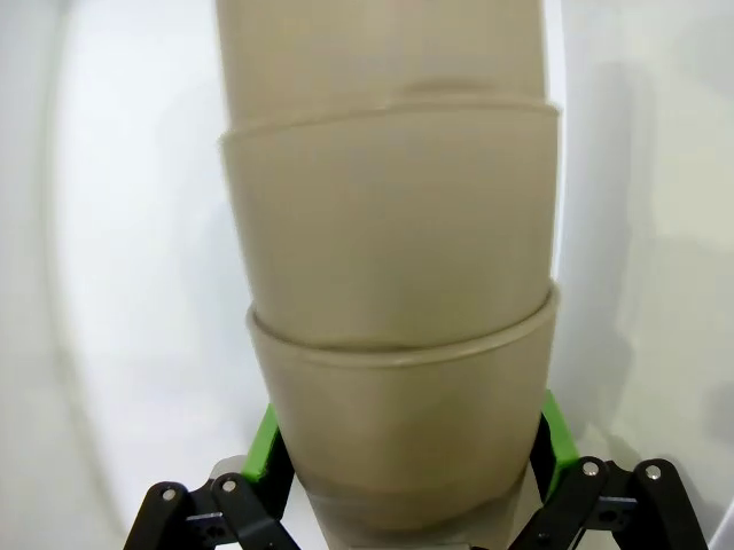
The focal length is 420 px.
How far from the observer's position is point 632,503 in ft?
0.253

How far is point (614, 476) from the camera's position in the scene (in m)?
0.085

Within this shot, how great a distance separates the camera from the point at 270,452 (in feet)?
0.340

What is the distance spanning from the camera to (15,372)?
0.146 metres

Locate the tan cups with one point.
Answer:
[396, 343]

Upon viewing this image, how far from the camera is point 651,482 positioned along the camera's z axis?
75 mm
